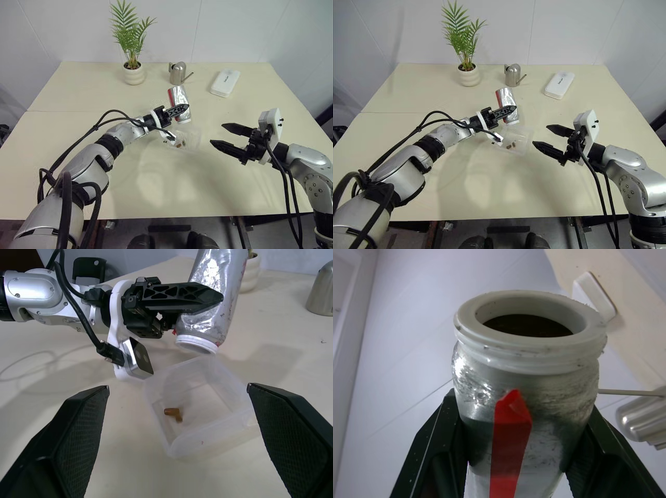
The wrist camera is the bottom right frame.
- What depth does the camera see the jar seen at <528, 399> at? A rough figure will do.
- 5 centimetres.
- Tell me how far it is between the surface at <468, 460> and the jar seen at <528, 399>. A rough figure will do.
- 4 centimetres.
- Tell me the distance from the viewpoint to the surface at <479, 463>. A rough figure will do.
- 7 centimetres.
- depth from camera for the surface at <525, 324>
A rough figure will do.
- 7 centimetres.
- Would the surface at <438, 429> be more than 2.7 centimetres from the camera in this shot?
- Yep.
